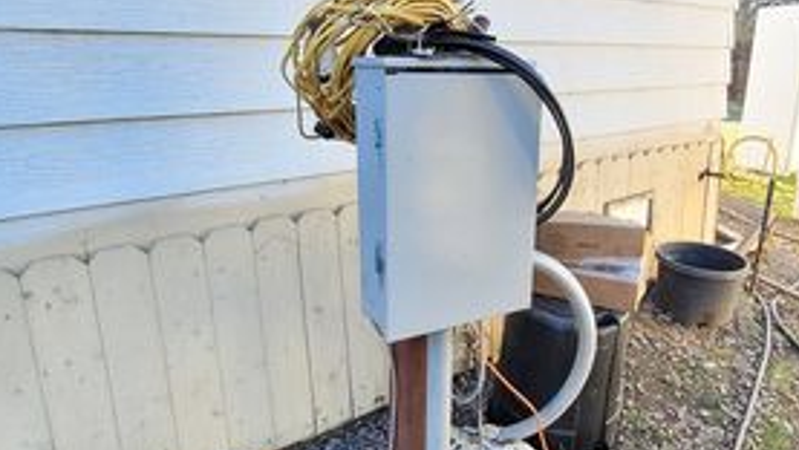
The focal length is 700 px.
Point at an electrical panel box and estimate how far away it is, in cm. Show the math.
Location: (445, 191)
Edges: (442, 330), (445, 59)
Size in pixels = sqrt((445 - 442)**2 + (330 - 59)**2) = 271 px
Physical size ~ 50.8 cm
Distance from the camera = focal length * physical size / size in pixels = 700 * 50.8 / 271 = 131.2 cm
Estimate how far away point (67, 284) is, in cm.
175.1
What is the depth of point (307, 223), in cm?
215.4
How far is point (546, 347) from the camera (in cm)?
219.9
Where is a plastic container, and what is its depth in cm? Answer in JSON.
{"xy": [549, 370], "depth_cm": 220.6}
